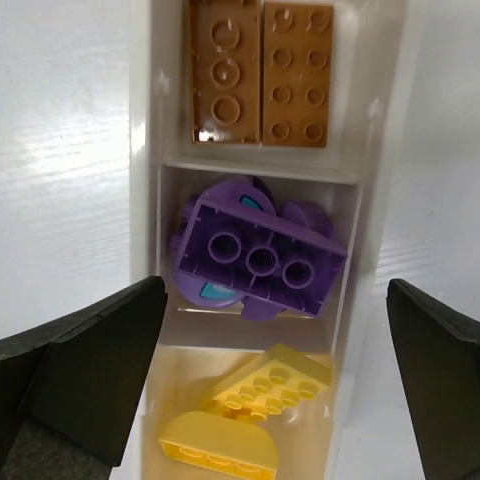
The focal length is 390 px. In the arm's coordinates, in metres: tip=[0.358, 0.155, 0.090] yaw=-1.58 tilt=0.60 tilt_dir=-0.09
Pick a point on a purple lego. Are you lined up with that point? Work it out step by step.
Purple lego: pixel (261, 262)
Going straight down, the gripper lands at: (274, 276)
Error right in the picture ≈ -0.006 m
Error up in the picture ≈ 0.005 m
Picture right, in the arm's axes = (cos(yaw), sin(yaw)) = (cos(-1.58), sin(-1.58)) = (-0.009, -1.000)
Picture up, in the arm's axes = (-sin(yaw), cos(yaw)) = (1.000, -0.009)
Move = error right × picture right + error up × picture up = -0.006 × (-0.009, -1.000) + 0.005 × (1.000, -0.009) = (0.005, 0.006) m
Goal = tip + move = (0.358, 0.155) + (0.005, 0.006) = (0.363, 0.161) m
Length of the move = √(0.005² + 0.006²) = 0.008 m
Lined up (within 0.02 m)? 0.008 < 0.02, so yes
